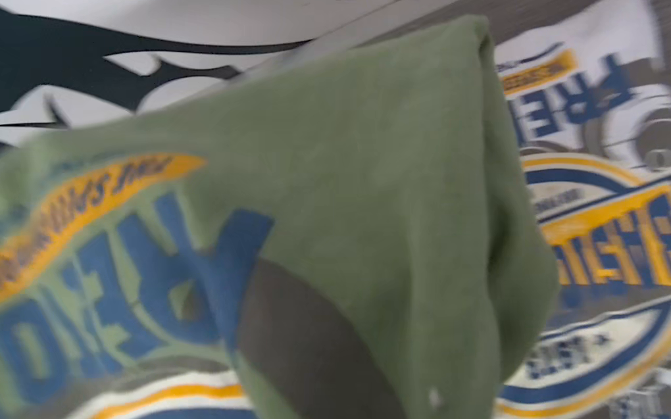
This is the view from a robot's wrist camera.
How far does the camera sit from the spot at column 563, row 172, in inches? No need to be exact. Maybe 10 in.
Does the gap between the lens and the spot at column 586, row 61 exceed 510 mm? No.
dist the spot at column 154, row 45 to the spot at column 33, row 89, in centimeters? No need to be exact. Roughly 12 cm.
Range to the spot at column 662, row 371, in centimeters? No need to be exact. Maybe 22 cm.
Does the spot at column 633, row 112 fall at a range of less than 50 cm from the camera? Yes.
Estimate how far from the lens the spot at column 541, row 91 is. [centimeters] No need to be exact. The depth is 25 cm.
